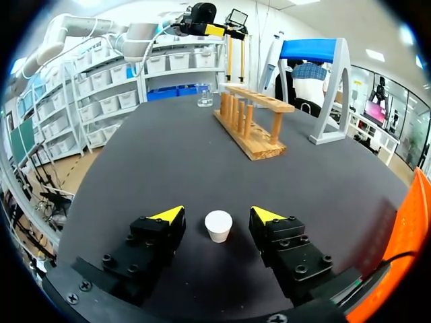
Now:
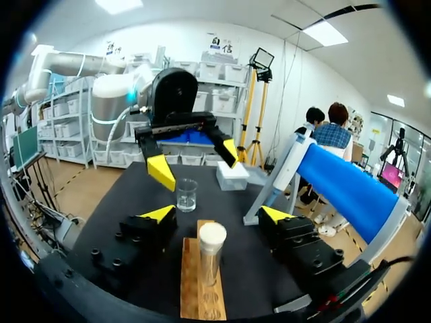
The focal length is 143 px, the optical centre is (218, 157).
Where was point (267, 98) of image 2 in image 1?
[245, 52]
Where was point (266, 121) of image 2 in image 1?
[247, 72]
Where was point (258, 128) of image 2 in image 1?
[241, 78]
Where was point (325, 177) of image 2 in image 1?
[297, 49]
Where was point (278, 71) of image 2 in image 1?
[253, 28]
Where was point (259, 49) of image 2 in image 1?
[233, 10]
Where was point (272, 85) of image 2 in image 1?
[249, 41]
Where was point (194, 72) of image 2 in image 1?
[174, 37]
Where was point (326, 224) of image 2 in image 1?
hidden
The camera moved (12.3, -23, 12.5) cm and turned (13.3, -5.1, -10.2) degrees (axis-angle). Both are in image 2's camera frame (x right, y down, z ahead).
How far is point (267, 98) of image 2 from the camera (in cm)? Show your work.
In image 1: (245, 52)
Lens distortion: too large to triangulate
Estimated depth ≈ 224.4 cm
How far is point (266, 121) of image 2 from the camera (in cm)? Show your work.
In image 1: (247, 72)
Lens distortion: too large to triangulate
Estimated depth ≈ 239.4 cm
